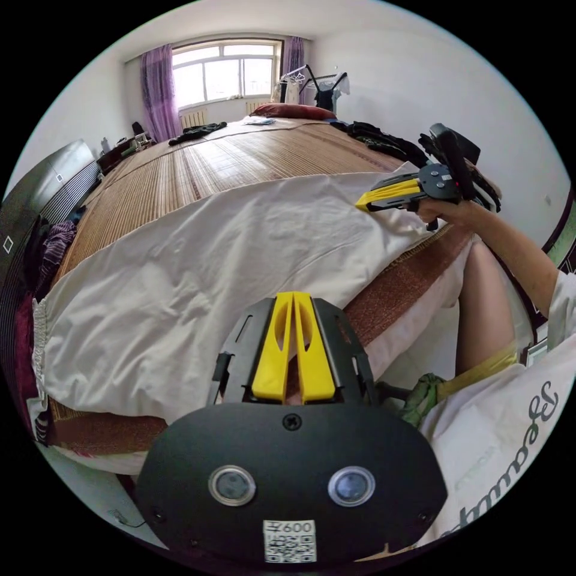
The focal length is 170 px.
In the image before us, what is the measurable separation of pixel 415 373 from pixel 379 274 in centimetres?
124.6

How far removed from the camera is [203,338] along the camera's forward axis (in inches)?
9.21

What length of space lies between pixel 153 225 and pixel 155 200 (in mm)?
295

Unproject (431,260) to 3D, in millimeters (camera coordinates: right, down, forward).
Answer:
(388, -92, 368)

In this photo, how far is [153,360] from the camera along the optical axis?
0.196 meters

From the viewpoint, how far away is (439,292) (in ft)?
1.212

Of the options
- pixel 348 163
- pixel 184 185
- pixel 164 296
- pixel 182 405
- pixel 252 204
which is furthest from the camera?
pixel 348 163

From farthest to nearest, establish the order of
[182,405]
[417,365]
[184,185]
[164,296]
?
[417,365]
[184,185]
[164,296]
[182,405]

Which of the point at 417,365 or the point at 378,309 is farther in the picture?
the point at 417,365

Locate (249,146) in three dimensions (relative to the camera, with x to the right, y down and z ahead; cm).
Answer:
(-24.2, -84.2, 73.7)

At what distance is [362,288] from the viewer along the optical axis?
30.0cm

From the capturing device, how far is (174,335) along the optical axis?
0.231 meters

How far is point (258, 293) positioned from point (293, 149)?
89.1 centimetres

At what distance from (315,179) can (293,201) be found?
160mm

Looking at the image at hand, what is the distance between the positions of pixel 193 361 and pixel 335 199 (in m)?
0.520

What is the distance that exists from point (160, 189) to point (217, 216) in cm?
48.5

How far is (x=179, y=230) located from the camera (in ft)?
1.073

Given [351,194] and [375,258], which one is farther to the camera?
[351,194]

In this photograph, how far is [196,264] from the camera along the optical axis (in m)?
0.301

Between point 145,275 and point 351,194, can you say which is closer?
point 145,275

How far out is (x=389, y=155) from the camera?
0.783 m

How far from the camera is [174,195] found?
473 millimetres

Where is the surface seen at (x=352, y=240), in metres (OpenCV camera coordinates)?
(0.139, -0.123, 0.361)
